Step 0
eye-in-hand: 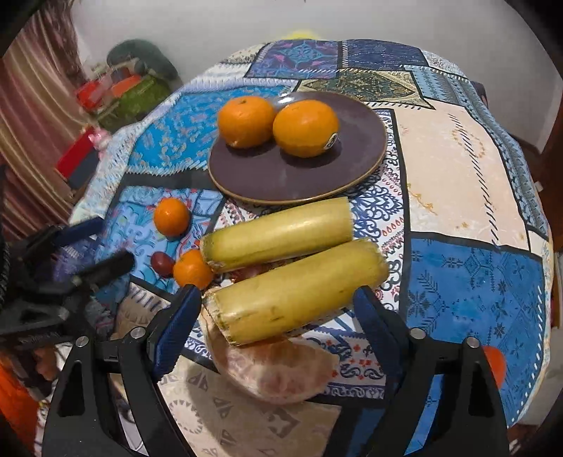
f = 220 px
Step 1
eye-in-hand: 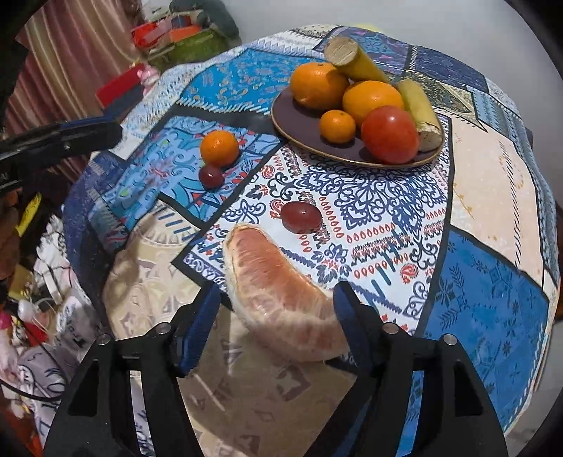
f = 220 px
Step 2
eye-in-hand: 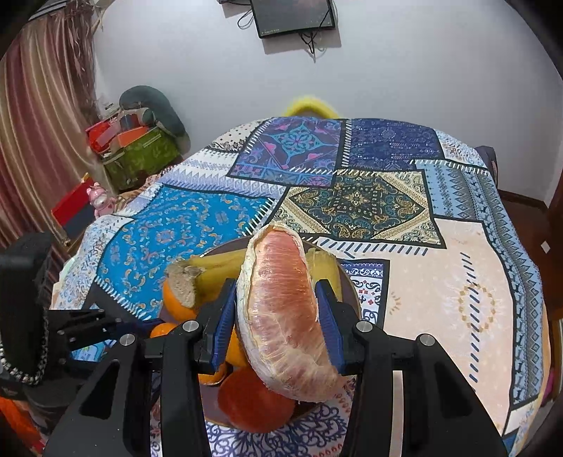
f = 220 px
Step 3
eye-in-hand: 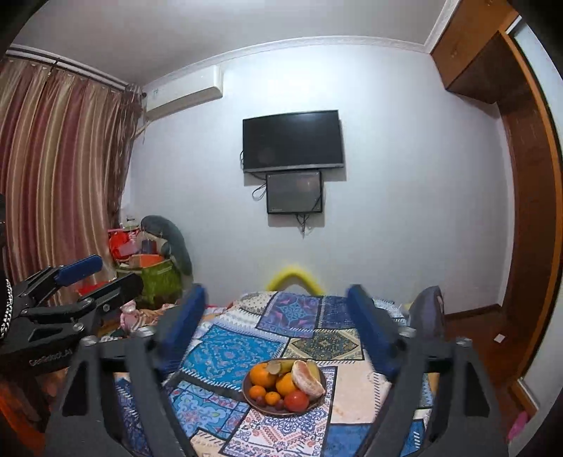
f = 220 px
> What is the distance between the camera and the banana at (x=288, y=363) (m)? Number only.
0.436
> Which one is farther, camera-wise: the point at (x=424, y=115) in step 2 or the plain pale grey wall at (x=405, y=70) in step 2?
point at (x=424, y=115) in step 2
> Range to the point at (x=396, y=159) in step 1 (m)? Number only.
0.142
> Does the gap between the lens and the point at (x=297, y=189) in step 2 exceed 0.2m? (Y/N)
Y
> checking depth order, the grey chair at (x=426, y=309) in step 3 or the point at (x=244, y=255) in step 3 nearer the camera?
grey chair at (x=426, y=309) in step 3
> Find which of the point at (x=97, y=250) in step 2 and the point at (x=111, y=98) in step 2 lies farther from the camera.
point at (x=111, y=98) in step 2
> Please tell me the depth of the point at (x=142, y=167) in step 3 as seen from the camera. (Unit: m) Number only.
1.852
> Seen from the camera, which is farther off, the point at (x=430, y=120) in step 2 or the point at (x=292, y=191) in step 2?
point at (x=430, y=120) in step 2
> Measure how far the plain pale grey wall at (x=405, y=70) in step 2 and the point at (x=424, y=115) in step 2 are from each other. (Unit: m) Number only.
0.269
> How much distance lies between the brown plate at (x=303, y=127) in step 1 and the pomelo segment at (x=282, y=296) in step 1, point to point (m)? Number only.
0.170
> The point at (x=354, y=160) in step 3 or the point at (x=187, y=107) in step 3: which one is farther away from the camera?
point at (x=187, y=107) in step 3
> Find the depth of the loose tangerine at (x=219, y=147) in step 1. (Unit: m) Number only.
0.179
